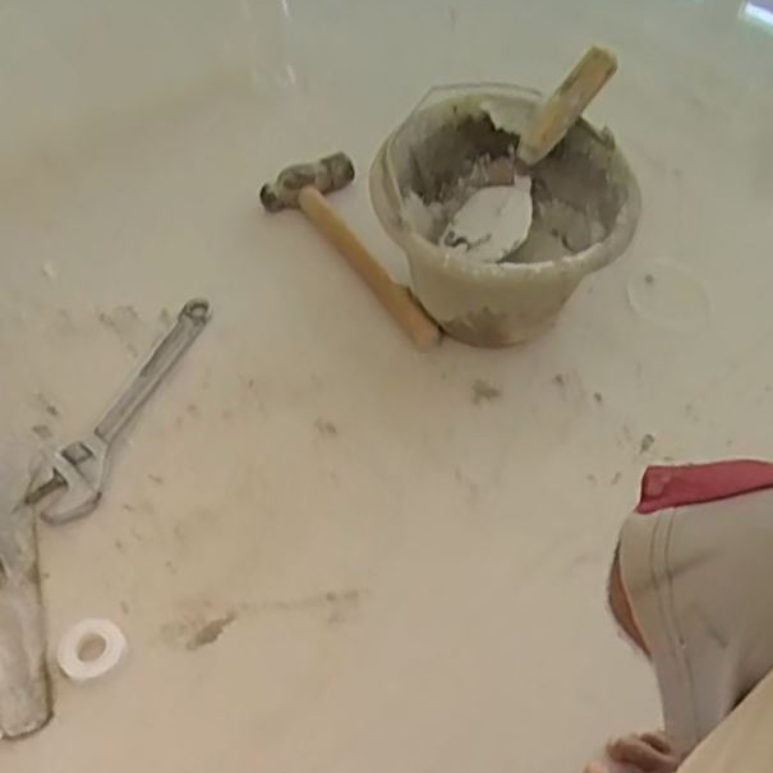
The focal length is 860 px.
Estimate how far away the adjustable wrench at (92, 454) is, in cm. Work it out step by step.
Edge pixels: (211, 313), (39, 516)
True span across the line of sight ≈ 26.8 cm
Span in the image = √((211 − 39)² + (516 − 313)²) = 266 px
Distance = focal length × true span ÷ span in the image = 860 × 26.8 ÷ 266 = 86.6 cm
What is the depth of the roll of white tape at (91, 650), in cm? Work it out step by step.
Edge pixels: (56, 650), (127, 650)
True span across the line of sight ≈ 5.9 cm
Span in the image = 127 − 56 = 71 px
Distance = focal length × true span ÷ span in the image = 860 × 5.9 ÷ 71 = 71.5 cm
